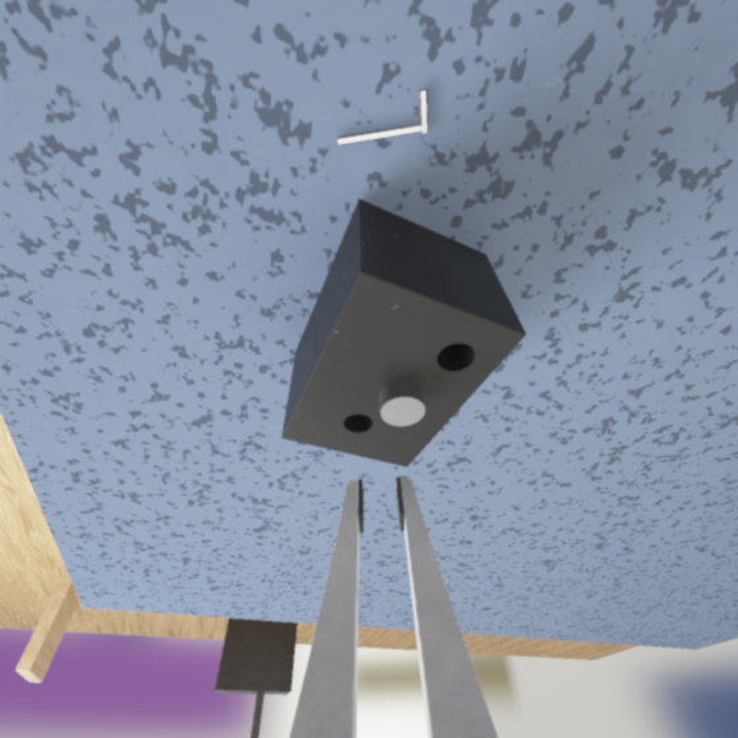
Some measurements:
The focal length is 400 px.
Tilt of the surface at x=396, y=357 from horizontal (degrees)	0
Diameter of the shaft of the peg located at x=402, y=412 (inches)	0.7
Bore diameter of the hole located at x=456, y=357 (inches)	0.6
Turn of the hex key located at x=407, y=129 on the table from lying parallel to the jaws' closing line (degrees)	5
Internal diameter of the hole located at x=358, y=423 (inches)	0.5
